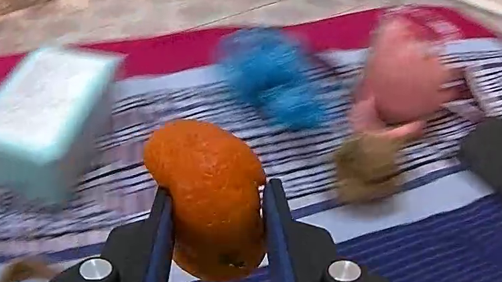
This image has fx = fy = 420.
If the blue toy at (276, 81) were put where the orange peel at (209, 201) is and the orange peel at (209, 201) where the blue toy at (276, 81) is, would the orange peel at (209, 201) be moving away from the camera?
yes
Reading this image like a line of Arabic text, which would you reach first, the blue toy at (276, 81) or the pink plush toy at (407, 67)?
the pink plush toy
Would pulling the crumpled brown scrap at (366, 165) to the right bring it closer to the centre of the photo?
no
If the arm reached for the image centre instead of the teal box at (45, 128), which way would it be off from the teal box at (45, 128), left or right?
right
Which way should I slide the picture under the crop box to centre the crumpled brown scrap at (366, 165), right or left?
left
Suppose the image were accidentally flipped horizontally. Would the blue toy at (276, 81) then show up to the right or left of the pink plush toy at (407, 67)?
right
